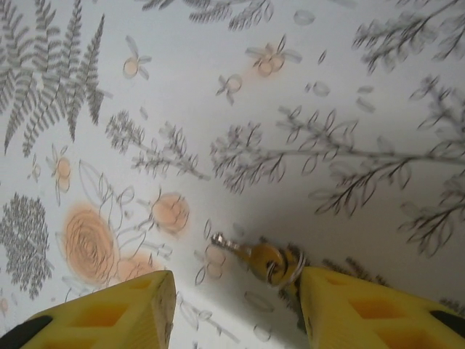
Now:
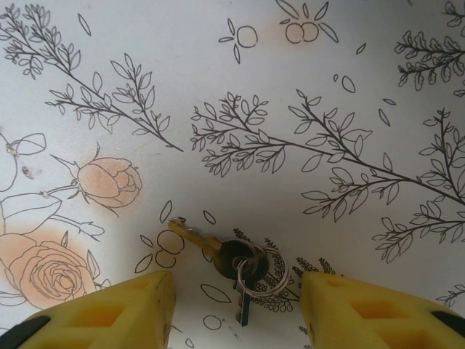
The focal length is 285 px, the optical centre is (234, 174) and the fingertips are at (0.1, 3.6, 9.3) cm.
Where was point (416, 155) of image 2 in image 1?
[416, 130]
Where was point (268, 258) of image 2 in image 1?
[294, 260]
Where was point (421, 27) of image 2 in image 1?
[372, 17]
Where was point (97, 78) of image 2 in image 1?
[154, 143]
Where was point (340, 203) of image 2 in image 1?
[349, 197]
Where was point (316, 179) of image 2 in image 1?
[317, 178]
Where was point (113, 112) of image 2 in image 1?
[165, 162]
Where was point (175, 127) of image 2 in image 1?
[202, 162]
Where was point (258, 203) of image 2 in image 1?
[273, 210]
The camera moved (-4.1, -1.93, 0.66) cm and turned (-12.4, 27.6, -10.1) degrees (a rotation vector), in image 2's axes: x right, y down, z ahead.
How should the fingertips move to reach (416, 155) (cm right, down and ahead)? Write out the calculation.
Same point in image 1: (416, 130)
Lens distortion: small
Without the rotation = (416, 130) rotated by (12.4, -27.6, 10.1) degrees = (272, 94)
Disparity in x = 272 - 416 = -144 px
Pixels from centre = 272 - 234 = 38 px
Depth = (focal length * move right - pixels from centre * move ahead) / disparity = (285 * (-4.1) - 38 * 0.66) / (-144) = (-1168.5 - 25.08) / (-144) = -1193.58 / (-144) = 8.3 cm
Right of the camera = (x - centre x) * depth / focal length = (416 - 234) * 8.3 / 285 = 5.3 cm
Down from the camera = (y - centre y) * depth / focal length = (155 - 174) * 8.3 / 285 = -0.6 cm
From the fingertips = (right, down, depth) - fingertips = (5.3, -0.6, 8.3) - (0.1, 3.6, 9.3) = (5.2, -4.2, -1.0) cm
Between the fingers? no
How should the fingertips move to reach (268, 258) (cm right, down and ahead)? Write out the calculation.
Same point in image 1: (294, 260)
Lens distortion: small
Without the rotation = (294, 260) rotated by (12.4, -27.6, 10.1) degrees = (144, 193)
Disparity in x = 144 - 268 = -124 px
Pixels from centre = 144 - 234 = -90 px
Depth = (focal length * move right - pixels from centre * move ahead) / disparity = (285 * (-4.1) - (-90) * 0.66) / (-124) = (-1168.5 - (-59.4)) / (-124) = -1109.1 / (-124) = 8.9 cm
Right of the camera = (x - centre x) * depth / focal length = (268 - 234) * 8.9 / 285 = 1.1 cm
Down from the camera = (y - centre y) * depth / focal length = (258 - 174) * 8.9 / 285 = 2.6 cm
From the fingertips = (right, down, depth) - fingertips = (1.1, 2.6, 8.9) - (0.1, 3.6, 9.3) = (1.0, -1.0, -0.4) cm
Between the fingers? yes
